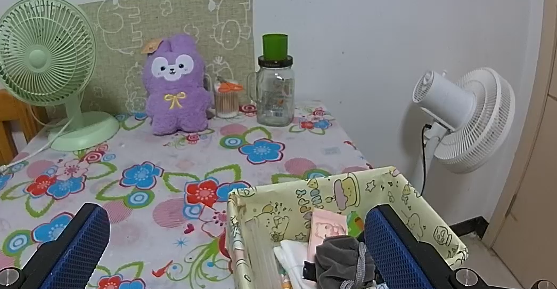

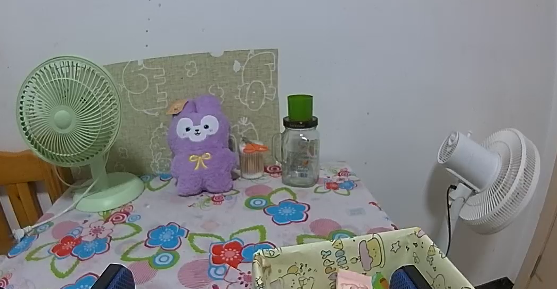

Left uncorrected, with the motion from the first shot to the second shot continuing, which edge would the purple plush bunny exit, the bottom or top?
bottom

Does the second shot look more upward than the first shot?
yes

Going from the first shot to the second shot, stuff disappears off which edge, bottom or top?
bottom

